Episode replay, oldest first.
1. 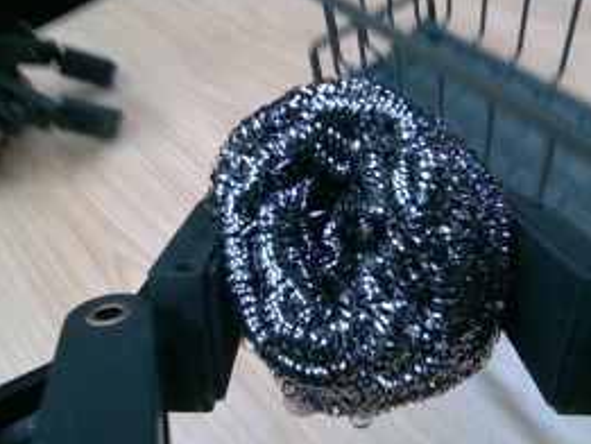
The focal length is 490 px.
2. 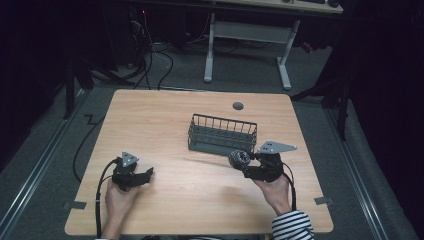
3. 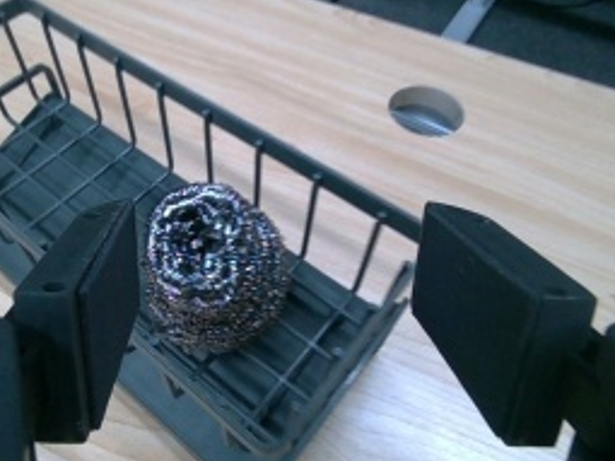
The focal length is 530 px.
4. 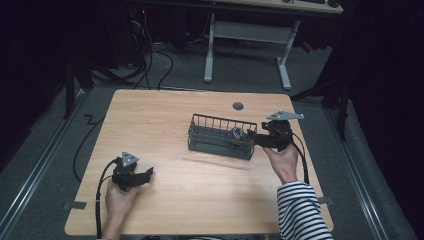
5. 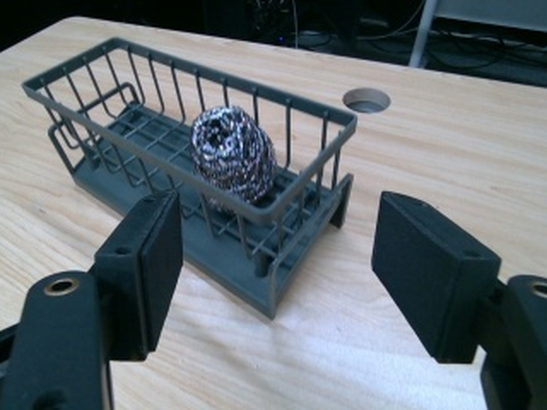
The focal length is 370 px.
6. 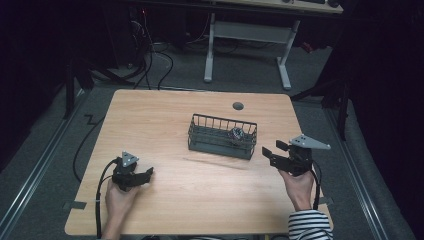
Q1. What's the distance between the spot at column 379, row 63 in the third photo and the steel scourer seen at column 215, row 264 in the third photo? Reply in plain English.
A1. approx 0.273 meters

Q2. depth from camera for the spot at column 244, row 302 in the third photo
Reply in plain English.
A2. About 0.176 meters.

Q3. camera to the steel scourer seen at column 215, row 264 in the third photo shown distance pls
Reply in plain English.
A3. Its depth is about 0.169 meters.

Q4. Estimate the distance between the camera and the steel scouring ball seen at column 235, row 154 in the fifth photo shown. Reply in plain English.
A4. Depth: 0.210 meters.

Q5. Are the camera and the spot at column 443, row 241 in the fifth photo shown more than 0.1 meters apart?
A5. no

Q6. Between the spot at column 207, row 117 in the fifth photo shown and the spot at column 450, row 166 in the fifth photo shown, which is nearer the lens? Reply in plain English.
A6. The spot at column 207, row 117 in the fifth photo shown is nearer the lens.

